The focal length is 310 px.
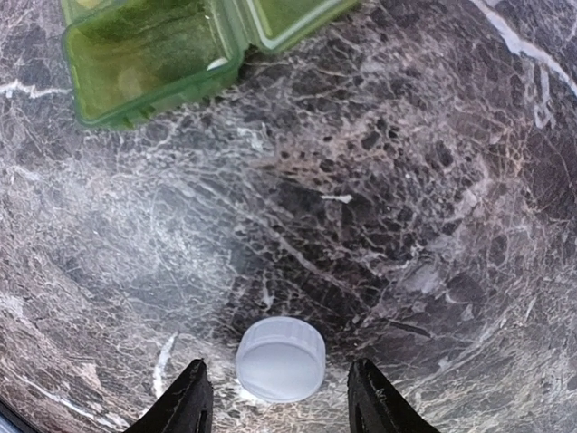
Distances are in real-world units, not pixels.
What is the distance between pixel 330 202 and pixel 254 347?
0.049 metres

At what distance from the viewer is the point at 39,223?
97 mm

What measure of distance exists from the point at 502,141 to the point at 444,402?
4.18 inches

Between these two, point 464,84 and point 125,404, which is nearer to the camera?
point 464,84

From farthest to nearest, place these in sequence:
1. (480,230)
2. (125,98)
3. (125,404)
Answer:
(125,404) > (480,230) > (125,98)

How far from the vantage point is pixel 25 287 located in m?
0.106

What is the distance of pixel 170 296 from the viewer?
3.90 inches

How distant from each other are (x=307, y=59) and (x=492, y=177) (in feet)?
0.216

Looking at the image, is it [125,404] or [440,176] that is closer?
[440,176]

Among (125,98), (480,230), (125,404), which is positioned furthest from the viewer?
(125,404)

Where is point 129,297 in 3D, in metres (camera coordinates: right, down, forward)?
(-0.058, 0.030, 0.101)

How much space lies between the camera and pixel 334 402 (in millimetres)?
107

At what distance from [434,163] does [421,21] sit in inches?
1.67

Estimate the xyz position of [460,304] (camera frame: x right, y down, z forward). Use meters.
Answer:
(0.060, 0.030, 0.093)

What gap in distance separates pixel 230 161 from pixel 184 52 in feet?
0.112

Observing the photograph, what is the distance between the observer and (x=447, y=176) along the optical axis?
83 millimetres

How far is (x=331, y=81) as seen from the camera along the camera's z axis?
3.11 inches

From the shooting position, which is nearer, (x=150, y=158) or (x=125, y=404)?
(x=150, y=158)

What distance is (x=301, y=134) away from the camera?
8.3 cm

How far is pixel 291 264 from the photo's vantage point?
0.093m

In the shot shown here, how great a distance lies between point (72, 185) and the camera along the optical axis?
9.1 cm

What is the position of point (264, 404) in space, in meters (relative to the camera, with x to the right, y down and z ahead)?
(-0.009, 0.076, 0.110)
